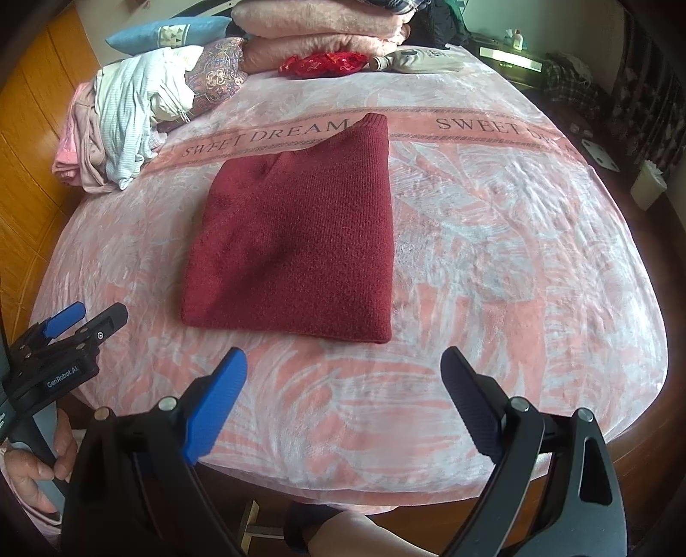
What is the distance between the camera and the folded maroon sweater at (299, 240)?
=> Roughly 252mm.
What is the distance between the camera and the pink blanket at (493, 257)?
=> Roughly 282mm.
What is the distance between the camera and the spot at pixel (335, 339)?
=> Roughly 263mm.
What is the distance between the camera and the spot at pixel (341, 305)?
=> Roughly 236mm.
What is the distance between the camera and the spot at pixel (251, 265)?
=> Roughly 263mm.
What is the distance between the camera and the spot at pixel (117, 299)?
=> Roughly 337mm.
